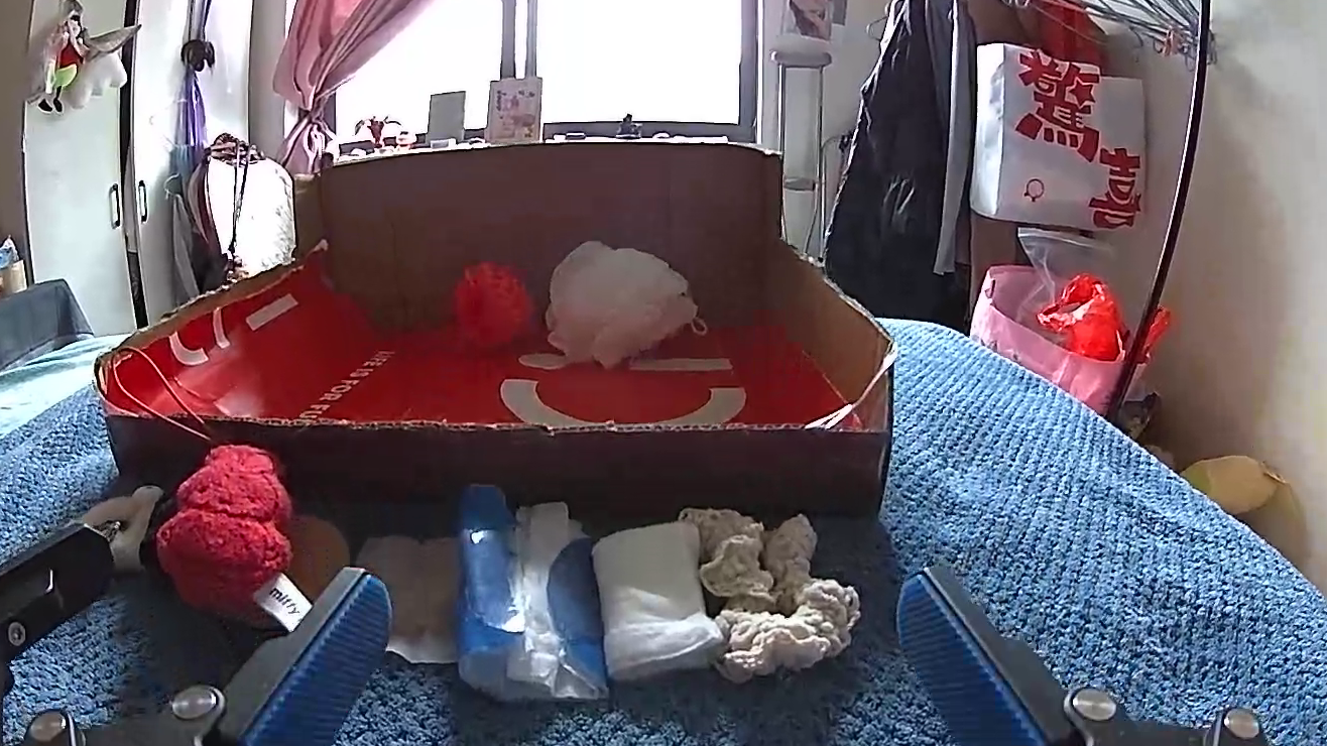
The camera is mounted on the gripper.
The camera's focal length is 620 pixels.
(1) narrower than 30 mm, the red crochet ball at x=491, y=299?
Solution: no
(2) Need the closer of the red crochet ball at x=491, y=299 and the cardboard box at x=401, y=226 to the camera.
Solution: the red crochet ball
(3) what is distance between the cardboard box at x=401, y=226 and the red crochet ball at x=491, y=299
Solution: approx. 12.8 cm
